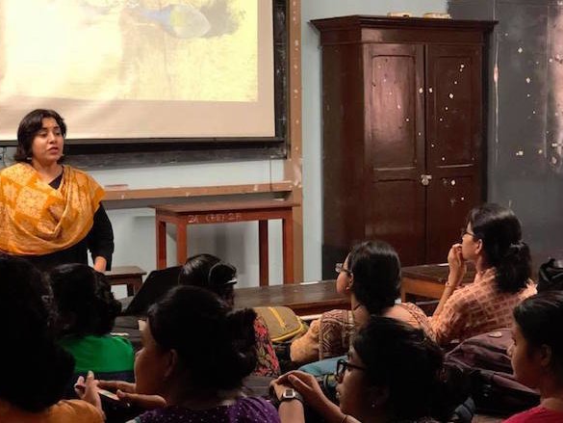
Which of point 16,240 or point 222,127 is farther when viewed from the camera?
point 222,127

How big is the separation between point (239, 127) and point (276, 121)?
27 centimetres

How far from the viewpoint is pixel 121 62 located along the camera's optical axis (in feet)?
19.0

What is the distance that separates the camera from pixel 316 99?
6.61 metres

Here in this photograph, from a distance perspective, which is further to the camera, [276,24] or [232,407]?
[276,24]

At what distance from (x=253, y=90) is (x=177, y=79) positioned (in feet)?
1.68

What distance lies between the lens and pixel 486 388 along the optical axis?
2.64 metres

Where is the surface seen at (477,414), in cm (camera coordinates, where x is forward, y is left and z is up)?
(262, -51, -52)

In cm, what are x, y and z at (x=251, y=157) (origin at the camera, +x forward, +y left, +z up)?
(636, 19, 34)

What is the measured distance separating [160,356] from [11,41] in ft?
12.7

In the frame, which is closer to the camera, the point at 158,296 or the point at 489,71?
the point at 158,296

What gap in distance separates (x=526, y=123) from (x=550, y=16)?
735mm

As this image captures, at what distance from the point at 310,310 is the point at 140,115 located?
7.15 ft

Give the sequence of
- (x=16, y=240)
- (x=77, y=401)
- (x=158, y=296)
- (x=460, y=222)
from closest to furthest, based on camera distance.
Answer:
(x=77, y=401), (x=158, y=296), (x=16, y=240), (x=460, y=222)

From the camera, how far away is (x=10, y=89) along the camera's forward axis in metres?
5.39

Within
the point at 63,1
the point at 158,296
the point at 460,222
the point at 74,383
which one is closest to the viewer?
the point at 74,383

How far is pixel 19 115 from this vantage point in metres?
5.41

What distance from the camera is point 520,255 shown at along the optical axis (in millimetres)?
3080

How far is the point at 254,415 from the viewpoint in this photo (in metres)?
1.81

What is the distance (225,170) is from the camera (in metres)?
6.28

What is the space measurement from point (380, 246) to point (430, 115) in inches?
149

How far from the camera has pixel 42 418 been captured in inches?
64.3

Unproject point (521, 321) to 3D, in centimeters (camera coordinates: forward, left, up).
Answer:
(206, -49, -22)
